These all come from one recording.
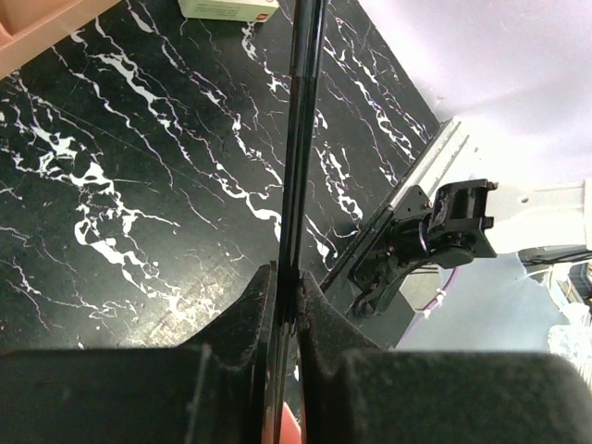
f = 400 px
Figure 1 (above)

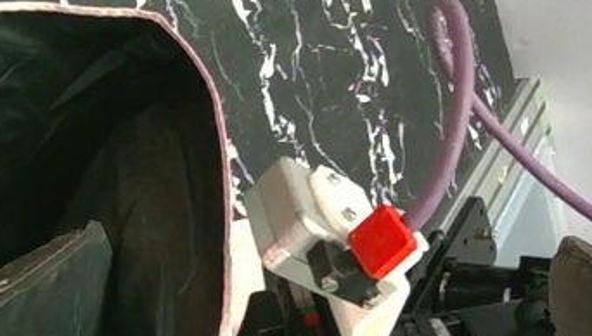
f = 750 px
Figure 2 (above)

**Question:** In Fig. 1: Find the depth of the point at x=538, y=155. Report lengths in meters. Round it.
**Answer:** 0.66

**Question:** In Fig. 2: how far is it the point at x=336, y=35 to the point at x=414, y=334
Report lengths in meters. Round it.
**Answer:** 0.23

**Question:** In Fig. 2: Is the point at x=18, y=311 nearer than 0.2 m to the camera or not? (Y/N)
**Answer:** Y

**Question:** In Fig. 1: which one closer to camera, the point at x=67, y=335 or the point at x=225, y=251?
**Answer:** point at x=67, y=335

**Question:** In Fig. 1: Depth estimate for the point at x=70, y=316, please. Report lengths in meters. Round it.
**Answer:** 0.32

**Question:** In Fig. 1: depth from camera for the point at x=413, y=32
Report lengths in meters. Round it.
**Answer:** 0.63

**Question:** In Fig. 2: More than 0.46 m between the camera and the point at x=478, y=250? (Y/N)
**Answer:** Y

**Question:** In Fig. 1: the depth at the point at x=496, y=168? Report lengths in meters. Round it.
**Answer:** 0.72

